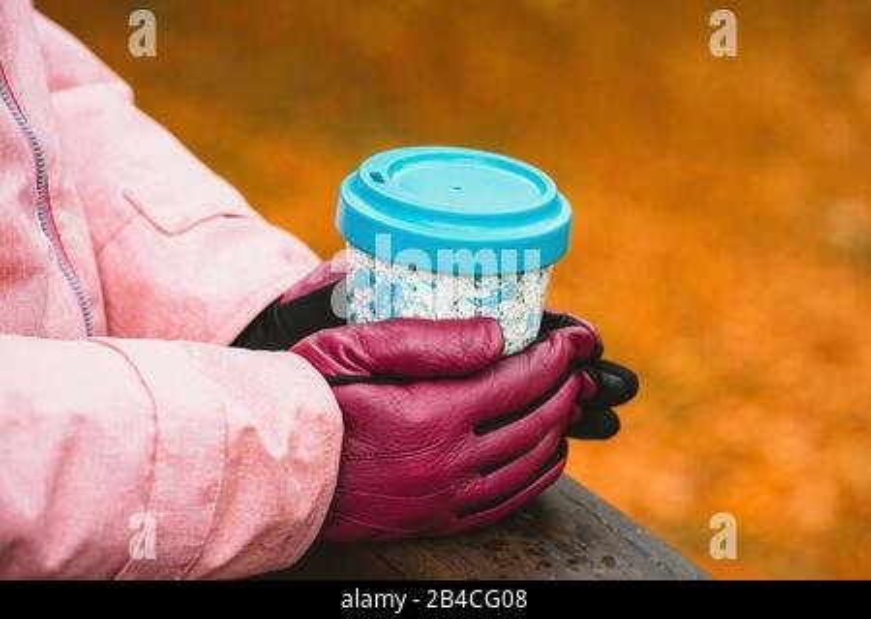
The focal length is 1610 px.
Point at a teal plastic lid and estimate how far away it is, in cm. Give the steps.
Position in the image: (453, 211)
Endpoints: (339, 200), (570, 223)
Size in the image = √((570 - 339)² + (223 - 200)²) = 232 px
Physical size ≈ 9.5 cm
Distance from the camera = focal length × physical size / size in the image = 1610 × 9.5 / 232 = 65.9 cm
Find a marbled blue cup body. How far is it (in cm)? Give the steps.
Position in the image: (446, 296)
Endpoints: (347, 283), (542, 308)
Size in the image = √((542 - 347)² + (308 - 283)²) = 197 px
Physical size ≈ 8.1 cm
Distance from the camera = focal length × physical size / size in the image = 1610 × 8.1 / 197 = 66.2 cm
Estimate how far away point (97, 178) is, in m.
0.785
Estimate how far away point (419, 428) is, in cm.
64.4
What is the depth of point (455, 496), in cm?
65.9
